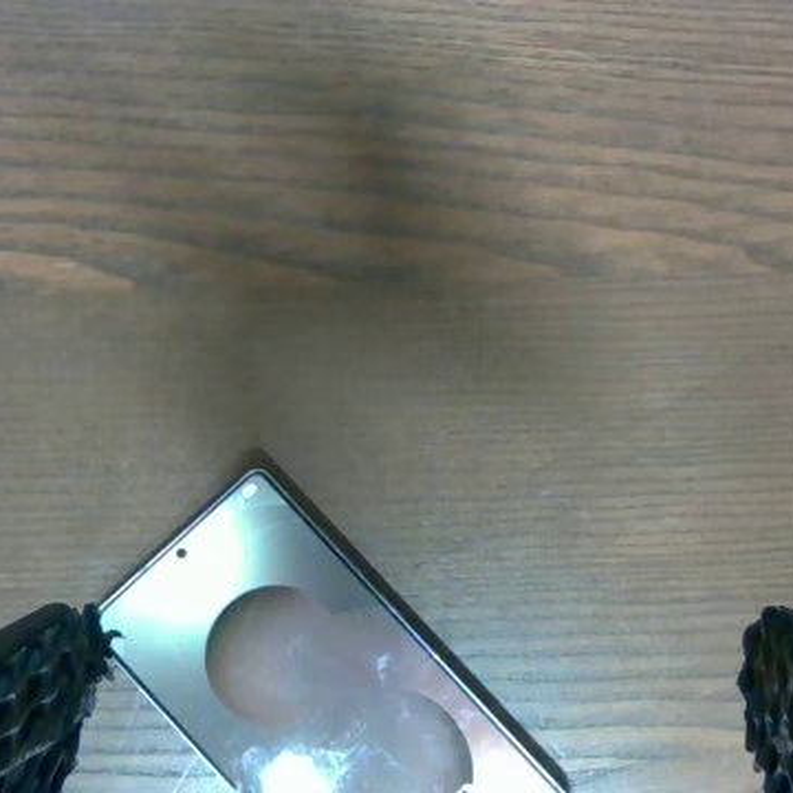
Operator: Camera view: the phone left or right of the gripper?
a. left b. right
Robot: a
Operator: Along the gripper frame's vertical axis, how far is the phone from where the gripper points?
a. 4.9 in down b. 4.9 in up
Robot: a
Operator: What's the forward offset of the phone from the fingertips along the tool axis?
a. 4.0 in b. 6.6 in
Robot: a
